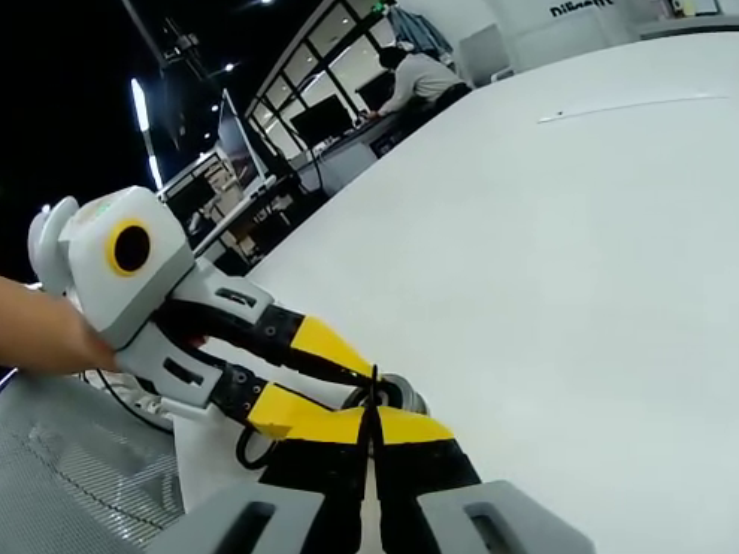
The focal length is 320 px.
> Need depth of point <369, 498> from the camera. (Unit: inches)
4.7 in.
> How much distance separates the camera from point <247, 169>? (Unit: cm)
71.4 cm.
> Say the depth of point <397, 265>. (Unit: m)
0.284 m.
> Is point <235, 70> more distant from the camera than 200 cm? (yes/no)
Yes.
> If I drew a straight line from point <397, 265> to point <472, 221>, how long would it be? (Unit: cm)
7.7 cm.
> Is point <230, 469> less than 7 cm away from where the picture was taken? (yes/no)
No.
